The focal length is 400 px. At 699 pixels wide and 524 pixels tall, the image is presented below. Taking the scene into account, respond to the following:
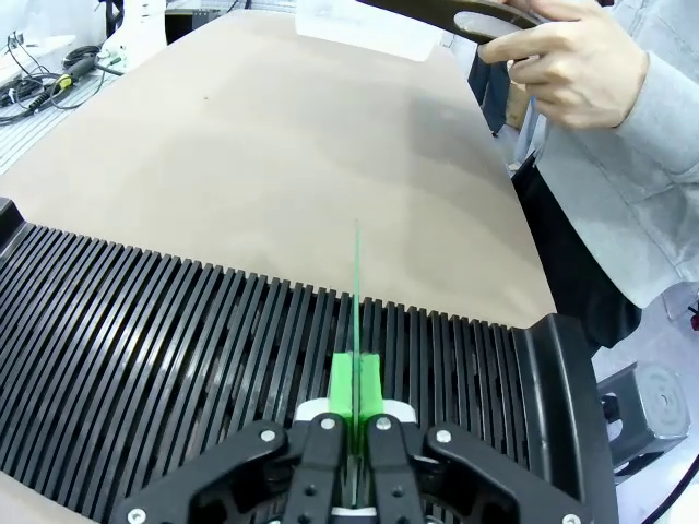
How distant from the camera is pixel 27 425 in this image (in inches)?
6.08

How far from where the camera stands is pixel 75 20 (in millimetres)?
2204

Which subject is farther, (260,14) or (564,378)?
(260,14)

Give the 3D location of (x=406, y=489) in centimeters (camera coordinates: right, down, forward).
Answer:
(1.3, 4.8, 7.7)

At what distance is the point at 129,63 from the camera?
30.75 inches

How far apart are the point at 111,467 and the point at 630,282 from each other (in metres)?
0.51

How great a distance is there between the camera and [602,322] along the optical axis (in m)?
0.43

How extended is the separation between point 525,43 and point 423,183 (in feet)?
0.68

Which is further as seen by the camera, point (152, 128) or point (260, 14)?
point (260, 14)

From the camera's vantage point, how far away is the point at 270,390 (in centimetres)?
20.7

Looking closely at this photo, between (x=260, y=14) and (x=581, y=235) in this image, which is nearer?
(x=581, y=235)

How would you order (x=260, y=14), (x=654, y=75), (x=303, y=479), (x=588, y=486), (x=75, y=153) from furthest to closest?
(x=260, y=14) > (x=75, y=153) > (x=654, y=75) > (x=588, y=486) > (x=303, y=479)

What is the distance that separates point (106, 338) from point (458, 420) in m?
0.22

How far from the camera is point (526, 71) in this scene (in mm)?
240

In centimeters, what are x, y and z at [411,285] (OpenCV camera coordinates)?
(5.0, 1.1, 30.9)

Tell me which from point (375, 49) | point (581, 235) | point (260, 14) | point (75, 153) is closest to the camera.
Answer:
point (75, 153)

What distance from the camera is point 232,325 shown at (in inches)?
9.06

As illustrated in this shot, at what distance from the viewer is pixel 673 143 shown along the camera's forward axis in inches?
8.29

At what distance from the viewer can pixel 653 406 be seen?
814 mm

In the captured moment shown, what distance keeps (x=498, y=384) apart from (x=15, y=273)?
1.157 feet

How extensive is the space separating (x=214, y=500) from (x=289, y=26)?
0.94 metres

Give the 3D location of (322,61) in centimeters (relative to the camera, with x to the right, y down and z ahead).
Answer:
(-4.6, -37.6, 63.1)

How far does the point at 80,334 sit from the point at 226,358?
0.10 m
